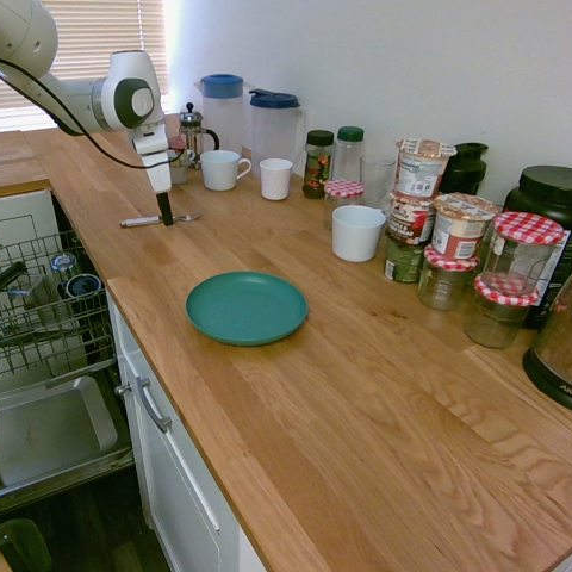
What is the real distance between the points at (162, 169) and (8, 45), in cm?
35.8
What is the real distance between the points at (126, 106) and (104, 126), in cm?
6.3
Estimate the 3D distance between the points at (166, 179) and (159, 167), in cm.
2.7
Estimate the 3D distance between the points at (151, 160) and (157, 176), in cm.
3.3
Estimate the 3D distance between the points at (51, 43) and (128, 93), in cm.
18.3
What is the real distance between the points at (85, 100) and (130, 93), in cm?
8.4
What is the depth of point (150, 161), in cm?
89.1
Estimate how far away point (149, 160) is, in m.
0.891
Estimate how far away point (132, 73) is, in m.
0.833
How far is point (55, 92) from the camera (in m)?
0.804
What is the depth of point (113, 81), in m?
0.796
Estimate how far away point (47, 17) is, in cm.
61.2
